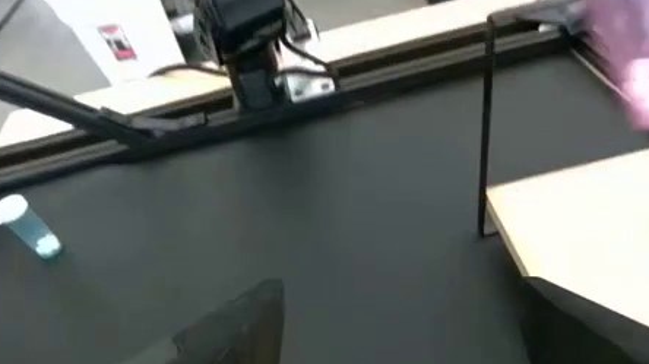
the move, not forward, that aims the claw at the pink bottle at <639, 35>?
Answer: right 8.4 cm, then up 5.7 cm
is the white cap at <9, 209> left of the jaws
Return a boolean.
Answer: true
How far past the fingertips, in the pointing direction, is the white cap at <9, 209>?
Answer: 28.9 cm
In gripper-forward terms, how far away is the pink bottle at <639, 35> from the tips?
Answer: 7.1 cm
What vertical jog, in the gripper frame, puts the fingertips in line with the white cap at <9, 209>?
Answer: down 8.4 cm
